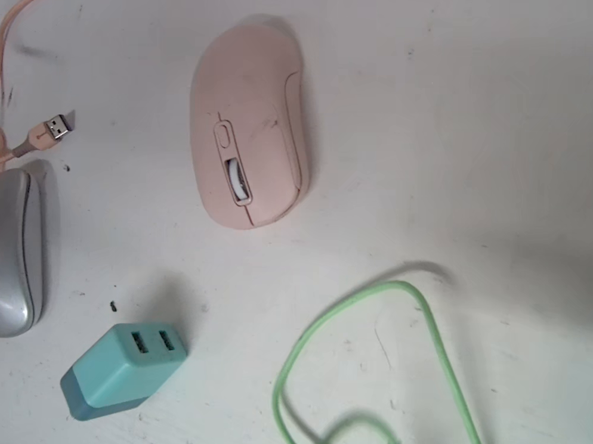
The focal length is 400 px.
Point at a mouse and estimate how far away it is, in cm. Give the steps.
Location: (247, 140)
Edge pixels: (241, 24), (254, 227)
Apparent span = √((254 - 241)² + (227 - 24)²) = 203 px
Actual span ≈ 10.3 cm
Distance = focal length · actual span / apparent span = 400 · 10.3 / 203 = 20.3 cm
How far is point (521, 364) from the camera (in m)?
0.170
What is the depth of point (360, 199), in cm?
20.5
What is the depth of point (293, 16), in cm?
23.0
